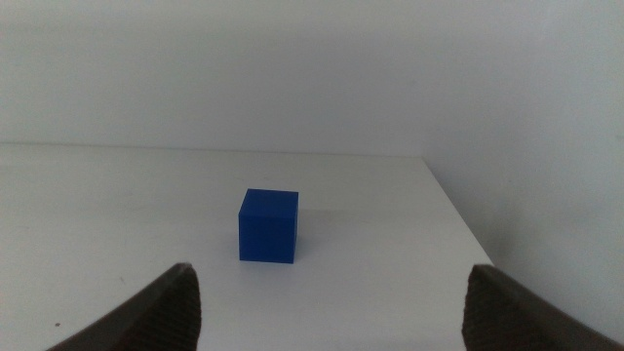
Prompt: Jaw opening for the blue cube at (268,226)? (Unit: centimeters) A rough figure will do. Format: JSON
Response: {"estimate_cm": 5}

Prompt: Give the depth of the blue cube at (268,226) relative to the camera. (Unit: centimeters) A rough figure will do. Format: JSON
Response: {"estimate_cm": 40}

